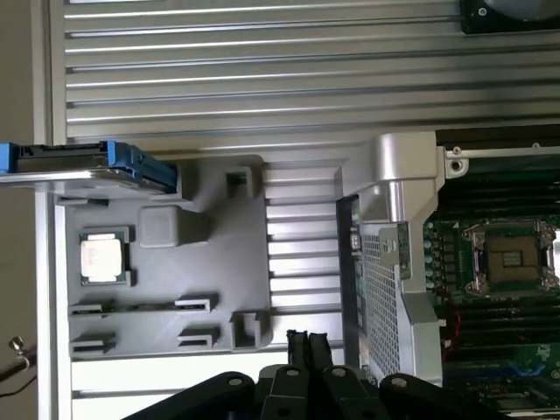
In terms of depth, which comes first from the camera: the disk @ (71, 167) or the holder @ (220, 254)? The disk.
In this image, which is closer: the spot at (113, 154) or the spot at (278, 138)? The spot at (113, 154).
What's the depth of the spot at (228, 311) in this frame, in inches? 14.5 in.
